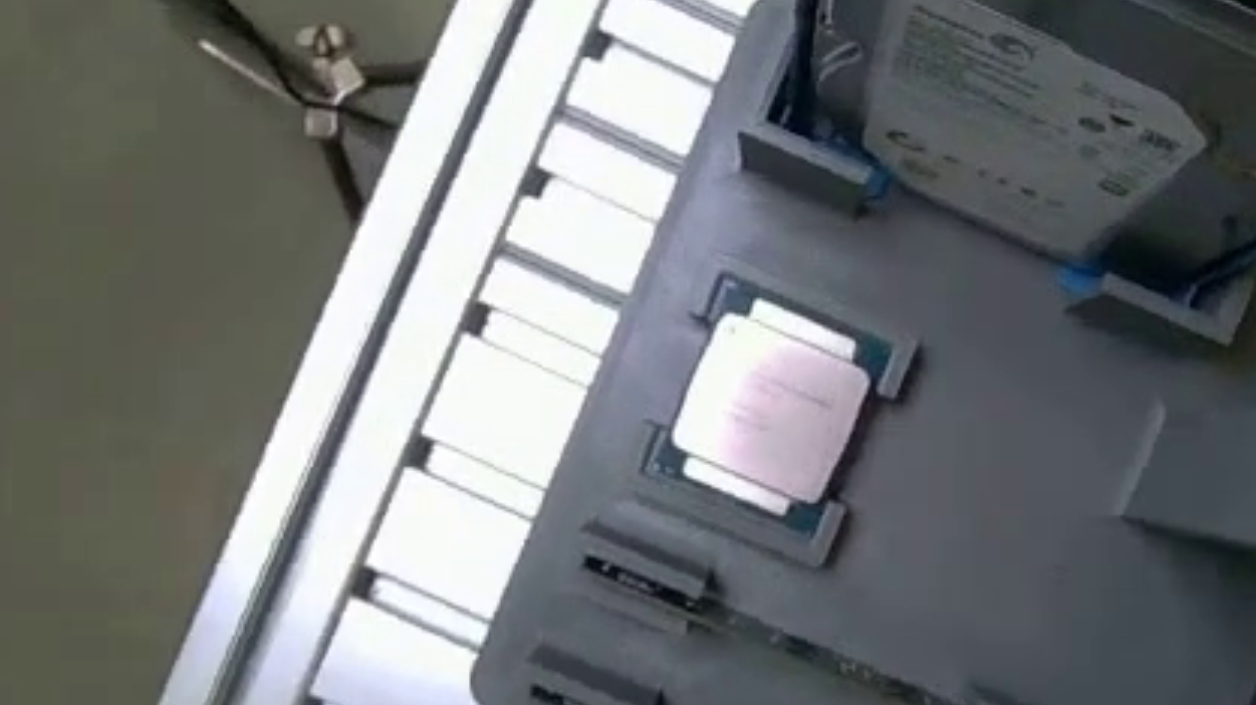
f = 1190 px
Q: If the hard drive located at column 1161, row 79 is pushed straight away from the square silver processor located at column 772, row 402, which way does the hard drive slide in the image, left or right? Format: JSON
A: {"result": "right"}
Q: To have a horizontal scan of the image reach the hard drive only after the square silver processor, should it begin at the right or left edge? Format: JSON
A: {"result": "left"}
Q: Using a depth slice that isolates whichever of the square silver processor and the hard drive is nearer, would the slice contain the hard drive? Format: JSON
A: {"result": "yes"}
